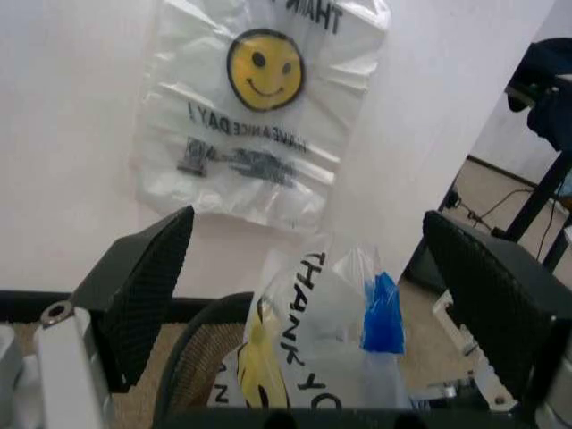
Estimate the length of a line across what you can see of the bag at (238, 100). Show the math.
Physical span ≈ 31.3 cm
Edges: (143, 88), (356, 117)
Span in pixels = sqrt((356 - 143)^2 + (117 - 88)^2) = 215 px
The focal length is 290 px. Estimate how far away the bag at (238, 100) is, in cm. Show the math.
Distance from the camera = focal length * physical span / span in pixels = 290 * 31.3 / 215 = 42.2 cm
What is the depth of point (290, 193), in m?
0.510
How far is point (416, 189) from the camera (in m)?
0.662
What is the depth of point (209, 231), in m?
0.526
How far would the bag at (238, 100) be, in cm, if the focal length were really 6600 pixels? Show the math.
Distance from the camera = focal length * physical span / span in pixels = 6600 * 31.3 / 215 = 960.8 cm
